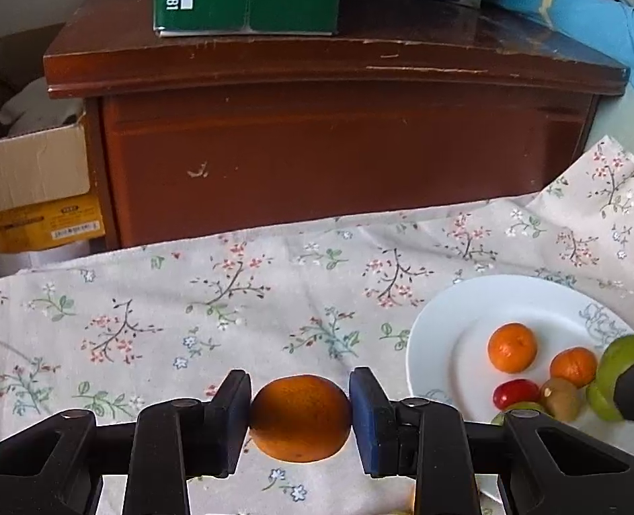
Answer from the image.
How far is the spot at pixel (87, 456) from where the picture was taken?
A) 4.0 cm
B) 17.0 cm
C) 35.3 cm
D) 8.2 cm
D)
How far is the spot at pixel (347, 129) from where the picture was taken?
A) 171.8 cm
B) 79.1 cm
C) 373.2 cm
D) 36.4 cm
D)
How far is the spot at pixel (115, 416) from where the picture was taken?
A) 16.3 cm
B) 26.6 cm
B)
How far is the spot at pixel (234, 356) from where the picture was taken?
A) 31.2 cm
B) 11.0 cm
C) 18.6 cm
A)
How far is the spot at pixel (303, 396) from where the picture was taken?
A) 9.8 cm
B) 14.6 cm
B)
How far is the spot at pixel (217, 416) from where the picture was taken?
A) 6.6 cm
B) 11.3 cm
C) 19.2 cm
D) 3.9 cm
B)
